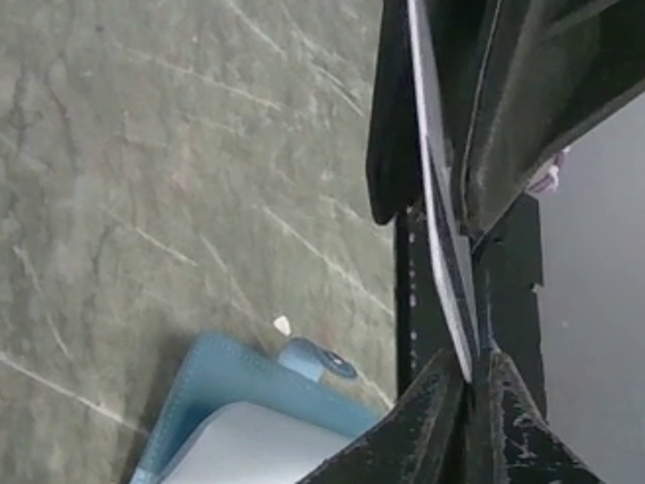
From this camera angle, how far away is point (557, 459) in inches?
3.54

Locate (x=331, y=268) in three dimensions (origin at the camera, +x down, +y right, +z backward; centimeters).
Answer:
(1.4, 0.7, -44.7)

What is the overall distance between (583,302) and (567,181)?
9.8 cm

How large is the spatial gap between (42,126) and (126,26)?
70 millimetres

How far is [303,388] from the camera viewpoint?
0.38 meters

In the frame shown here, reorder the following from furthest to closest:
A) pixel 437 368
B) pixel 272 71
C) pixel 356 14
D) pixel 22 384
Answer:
pixel 356 14 > pixel 272 71 > pixel 22 384 > pixel 437 368

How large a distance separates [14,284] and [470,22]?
0.24 m

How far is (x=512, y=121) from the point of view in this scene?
14.3 centimetres

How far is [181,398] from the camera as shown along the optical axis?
0.35m

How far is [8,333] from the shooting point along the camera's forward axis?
336 millimetres

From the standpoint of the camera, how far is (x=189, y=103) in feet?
1.38

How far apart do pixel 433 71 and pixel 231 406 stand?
21.3cm

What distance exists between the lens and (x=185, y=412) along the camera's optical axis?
0.35 meters

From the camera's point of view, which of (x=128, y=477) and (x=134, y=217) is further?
(x=134, y=217)

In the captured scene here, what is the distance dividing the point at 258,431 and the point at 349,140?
20.0 centimetres

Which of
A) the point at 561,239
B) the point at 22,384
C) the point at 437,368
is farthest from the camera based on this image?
the point at 561,239

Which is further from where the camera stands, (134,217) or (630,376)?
(630,376)

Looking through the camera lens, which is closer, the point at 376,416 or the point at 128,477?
the point at 128,477

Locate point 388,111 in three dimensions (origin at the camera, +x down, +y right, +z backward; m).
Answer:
(-0.022, 0.011, -0.143)

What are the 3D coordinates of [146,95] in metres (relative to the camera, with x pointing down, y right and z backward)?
(-0.065, -0.076, -0.409)

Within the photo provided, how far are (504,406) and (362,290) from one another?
34.6 cm

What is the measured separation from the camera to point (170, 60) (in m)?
0.42

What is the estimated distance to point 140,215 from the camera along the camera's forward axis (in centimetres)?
38.7
